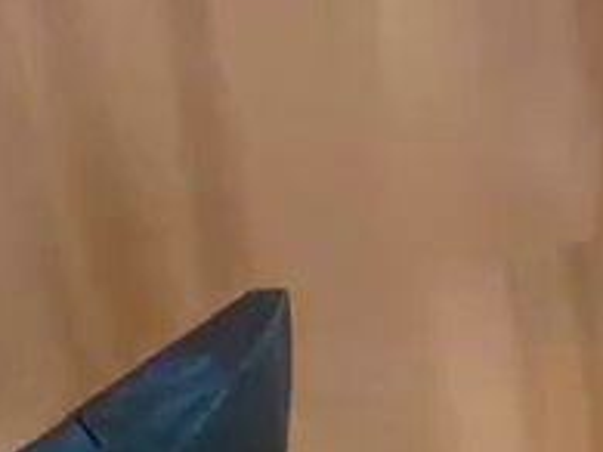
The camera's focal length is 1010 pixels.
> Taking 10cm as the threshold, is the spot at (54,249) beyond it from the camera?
yes
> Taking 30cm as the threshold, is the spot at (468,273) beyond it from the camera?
no
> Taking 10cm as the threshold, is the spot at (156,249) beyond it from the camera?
yes
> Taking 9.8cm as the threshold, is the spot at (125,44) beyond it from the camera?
yes
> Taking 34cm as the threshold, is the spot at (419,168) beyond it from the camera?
no
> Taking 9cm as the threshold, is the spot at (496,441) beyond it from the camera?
yes
